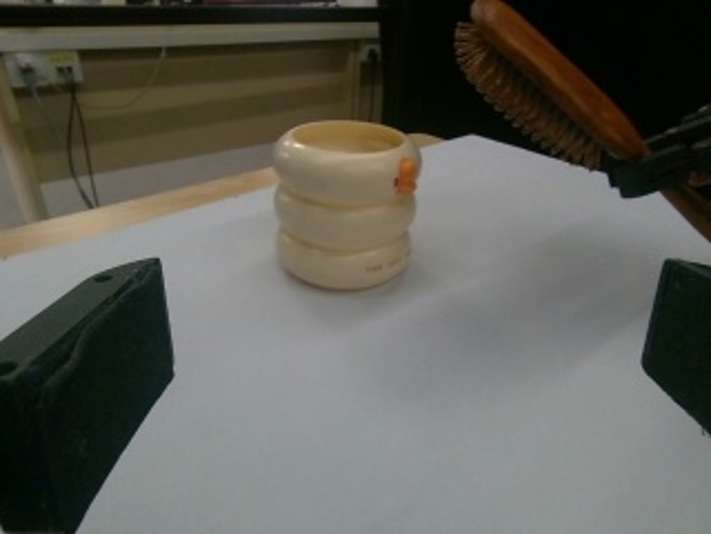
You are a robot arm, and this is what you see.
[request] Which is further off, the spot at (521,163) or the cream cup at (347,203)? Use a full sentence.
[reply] In terms of distance to the camera, between the spot at (521,163) and the cream cup at (347,203) the larger belongs to the spot at (521,163).
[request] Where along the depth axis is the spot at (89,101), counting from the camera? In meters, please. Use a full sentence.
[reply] The depth of the spot at (89,101) is 1.385 meters.
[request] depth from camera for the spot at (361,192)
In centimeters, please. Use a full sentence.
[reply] In this image, the depth of the spot at (361,192) is roughly 30.3 centimeters.
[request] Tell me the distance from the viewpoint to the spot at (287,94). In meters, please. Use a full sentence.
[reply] The spot at (287,94) lies at roughly 1.746 meters from the camera.
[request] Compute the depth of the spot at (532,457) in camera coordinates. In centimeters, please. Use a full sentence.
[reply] The range from the camera to the spot at (532,457) is 23.2 centimeters.
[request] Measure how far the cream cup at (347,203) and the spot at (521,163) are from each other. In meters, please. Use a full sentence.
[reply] distance from the cream cup at (347,203) to the spot at (521,163) is roughly 0.379 meters
